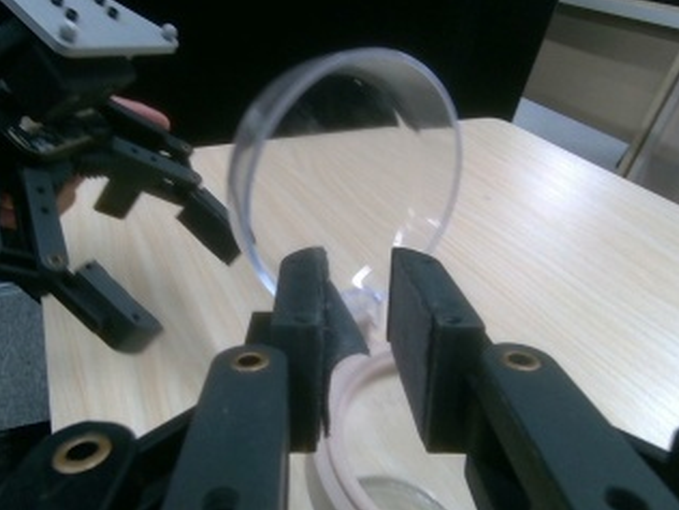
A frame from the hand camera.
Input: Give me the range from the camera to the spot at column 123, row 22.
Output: 7.7 in
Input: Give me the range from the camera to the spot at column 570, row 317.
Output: 13.4 in
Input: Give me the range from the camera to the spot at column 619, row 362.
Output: 12.1 in
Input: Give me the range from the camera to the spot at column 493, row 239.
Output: 16.3 in
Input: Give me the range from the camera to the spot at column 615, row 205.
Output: 19.6 in
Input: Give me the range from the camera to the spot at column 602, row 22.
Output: 61.5 in
